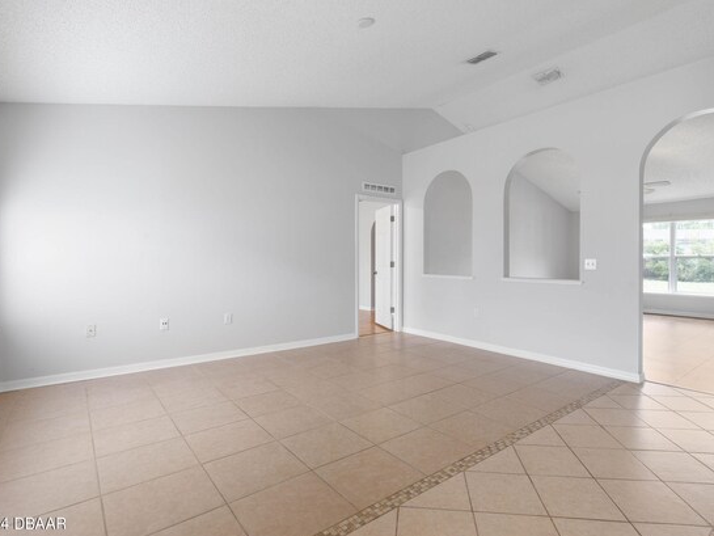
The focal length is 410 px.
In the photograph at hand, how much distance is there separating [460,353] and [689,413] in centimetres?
235

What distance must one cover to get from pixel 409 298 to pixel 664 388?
11.3ft

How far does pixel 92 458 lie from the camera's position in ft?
8.28

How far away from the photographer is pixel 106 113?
13.8ft

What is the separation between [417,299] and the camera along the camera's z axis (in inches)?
242

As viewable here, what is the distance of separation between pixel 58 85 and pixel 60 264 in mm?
1595

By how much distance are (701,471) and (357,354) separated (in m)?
3.43

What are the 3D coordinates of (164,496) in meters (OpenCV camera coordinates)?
(-0.95, 1.13, 2.09)

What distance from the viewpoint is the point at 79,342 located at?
163 inches

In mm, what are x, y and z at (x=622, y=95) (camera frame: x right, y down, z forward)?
(2556, -1660, 3787)

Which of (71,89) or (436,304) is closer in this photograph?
(71,89)

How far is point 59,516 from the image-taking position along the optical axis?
1.95m

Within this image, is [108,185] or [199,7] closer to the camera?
[199,7]

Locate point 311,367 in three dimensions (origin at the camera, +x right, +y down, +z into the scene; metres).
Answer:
(-0.49, 1.08, 4.46)

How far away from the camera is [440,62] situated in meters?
3.76

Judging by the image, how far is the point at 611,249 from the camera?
386 cm

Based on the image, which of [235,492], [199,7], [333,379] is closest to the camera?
[235,492]

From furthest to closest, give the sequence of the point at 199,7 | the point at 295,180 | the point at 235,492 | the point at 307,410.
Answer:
the point at 295,180, the point at 307,410, the point at 199,7, the point at 235,492

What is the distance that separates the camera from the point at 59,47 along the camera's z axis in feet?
9.60

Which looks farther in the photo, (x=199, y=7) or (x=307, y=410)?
(x=307, y=410)

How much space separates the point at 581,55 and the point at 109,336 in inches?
209

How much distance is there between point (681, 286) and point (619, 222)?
6.05 meters

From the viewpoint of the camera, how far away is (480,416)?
118 inches
